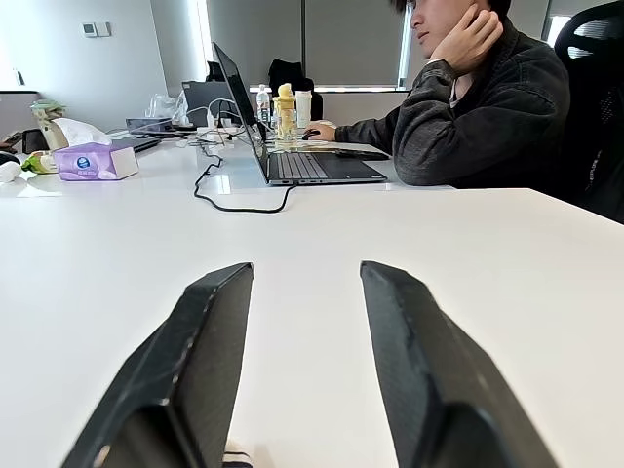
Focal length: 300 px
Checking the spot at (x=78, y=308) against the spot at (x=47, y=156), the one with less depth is the spot at (x=78, y=308).
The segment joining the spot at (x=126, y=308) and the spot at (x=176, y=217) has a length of 0.21 metres.
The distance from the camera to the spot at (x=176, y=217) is 0.44 metres.
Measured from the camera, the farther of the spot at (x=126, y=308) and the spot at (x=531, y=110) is the spot at (x=531, y=110).
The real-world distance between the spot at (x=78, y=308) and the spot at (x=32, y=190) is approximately 0.49 metres.
